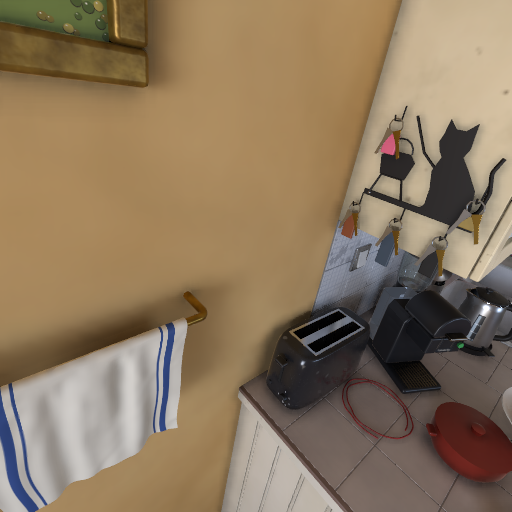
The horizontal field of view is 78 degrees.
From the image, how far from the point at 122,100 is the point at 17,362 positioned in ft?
1.287

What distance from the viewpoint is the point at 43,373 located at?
407 mm

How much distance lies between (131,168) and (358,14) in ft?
1.642

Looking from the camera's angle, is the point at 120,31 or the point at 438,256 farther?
the point at 438,256

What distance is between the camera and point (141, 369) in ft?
1.658

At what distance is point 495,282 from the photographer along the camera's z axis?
2.015 meters

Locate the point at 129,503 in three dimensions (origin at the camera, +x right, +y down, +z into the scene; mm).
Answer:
(-328, 641, 816)

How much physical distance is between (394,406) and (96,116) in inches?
40.45

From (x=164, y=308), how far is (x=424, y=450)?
77.9 centimetres

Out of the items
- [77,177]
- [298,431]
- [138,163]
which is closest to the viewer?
[77,177]

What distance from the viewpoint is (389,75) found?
680 mm

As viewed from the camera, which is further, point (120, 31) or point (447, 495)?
point (447, 495)

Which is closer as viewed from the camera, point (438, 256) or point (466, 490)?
point (438, 256)

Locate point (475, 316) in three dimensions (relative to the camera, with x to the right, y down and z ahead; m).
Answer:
(0.809, 0.223, 1.162)

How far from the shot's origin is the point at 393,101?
0.685 metres

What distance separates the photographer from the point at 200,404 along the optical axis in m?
0.824

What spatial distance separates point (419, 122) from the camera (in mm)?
648

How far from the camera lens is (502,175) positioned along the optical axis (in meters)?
0.572

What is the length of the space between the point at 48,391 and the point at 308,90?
629 millimetres

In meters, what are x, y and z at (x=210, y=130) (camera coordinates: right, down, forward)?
(-0.070, -0.193, 0.485)

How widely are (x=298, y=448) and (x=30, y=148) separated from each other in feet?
2.698

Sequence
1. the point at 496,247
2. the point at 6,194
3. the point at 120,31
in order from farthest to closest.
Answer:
the point at 496,247 → the point at 6,194 → the point at 120,31

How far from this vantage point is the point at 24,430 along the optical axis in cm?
41.3
